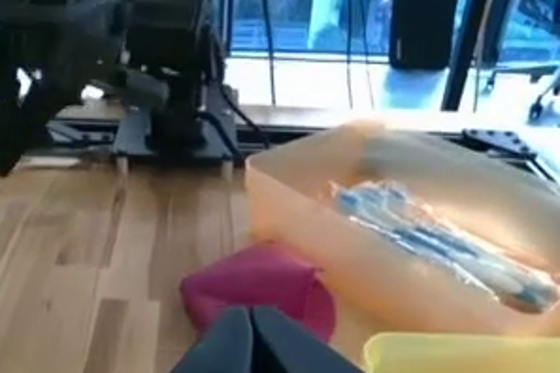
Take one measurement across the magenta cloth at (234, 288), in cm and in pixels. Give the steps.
Actual size ≈ 10.7 cm
Opposite edges: (182, 285), (330, 294)
Size in pixels = √((330 − 182)² + (294 − 285)²) = 148 px
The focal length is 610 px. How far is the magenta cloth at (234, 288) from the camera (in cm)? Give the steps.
Depth = focal length × actual size ÷ size in pixels = 610 × 10.7 ÷ 148 = 44.1 cm
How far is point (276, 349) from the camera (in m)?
0.084
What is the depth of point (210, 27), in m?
0.584
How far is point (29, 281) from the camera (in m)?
0.464
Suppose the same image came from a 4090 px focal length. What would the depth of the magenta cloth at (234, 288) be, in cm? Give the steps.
Depth = focal length × actual size ÷ size in pixels = 4090 × 10.7 ÷ 148 = 295.7 cm
